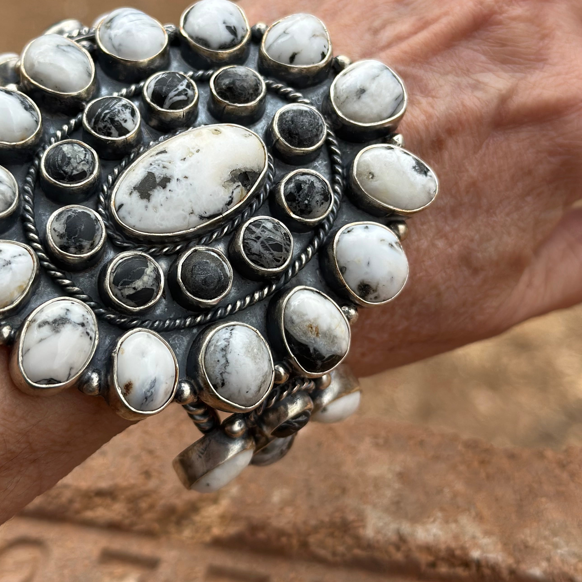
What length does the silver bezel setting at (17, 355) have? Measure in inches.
0.6in
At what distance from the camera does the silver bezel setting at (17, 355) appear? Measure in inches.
6.4in
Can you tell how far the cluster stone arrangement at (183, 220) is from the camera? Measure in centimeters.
17.0cm
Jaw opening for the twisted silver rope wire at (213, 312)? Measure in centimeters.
4.8cm
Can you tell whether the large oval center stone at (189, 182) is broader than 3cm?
Nope
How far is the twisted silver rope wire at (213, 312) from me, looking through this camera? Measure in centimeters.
17.0cm
